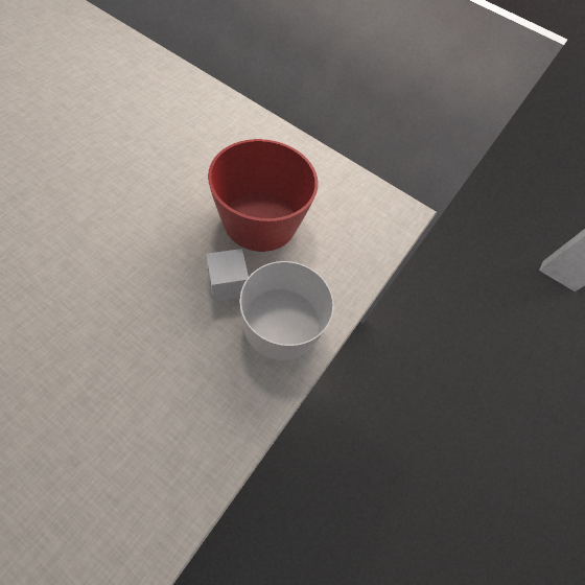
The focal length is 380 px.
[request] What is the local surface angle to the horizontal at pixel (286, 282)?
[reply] Approximately 85 degrees.
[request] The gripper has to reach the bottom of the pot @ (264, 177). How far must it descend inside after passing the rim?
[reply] Approximately 82 mm.
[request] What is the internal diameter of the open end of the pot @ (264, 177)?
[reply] Approximately 131 mm.
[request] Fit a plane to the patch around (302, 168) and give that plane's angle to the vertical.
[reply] Approximately 9 degrees.
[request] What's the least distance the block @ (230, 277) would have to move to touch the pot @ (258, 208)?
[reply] Approximately 22 mm.
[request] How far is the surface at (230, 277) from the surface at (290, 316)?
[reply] Approximately 93 mm.
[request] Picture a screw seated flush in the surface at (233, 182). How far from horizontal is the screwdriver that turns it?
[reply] Approximately 11 degrees.
